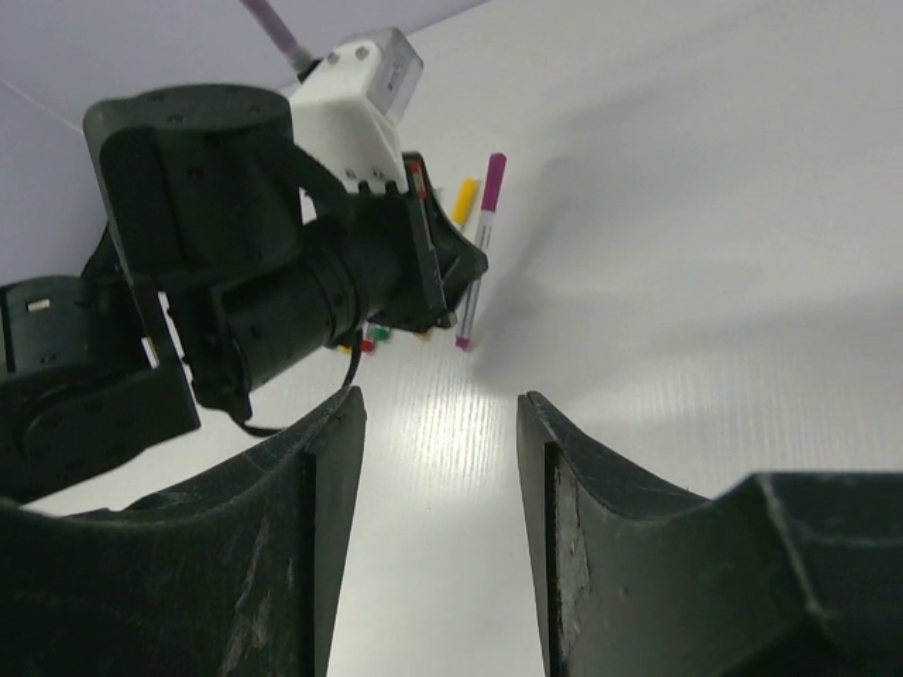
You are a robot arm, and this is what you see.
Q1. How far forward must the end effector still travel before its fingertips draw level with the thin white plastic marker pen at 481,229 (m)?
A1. Roughly 0.227 metres

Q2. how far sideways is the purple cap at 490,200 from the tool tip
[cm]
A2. Right: 2.2 centimetres

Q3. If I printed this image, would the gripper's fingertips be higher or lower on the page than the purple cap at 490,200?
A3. Lower

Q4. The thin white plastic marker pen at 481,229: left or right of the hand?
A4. Right

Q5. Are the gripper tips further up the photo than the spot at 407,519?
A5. Yes

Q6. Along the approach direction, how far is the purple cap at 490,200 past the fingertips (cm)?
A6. Roughly 24.6 centimetres

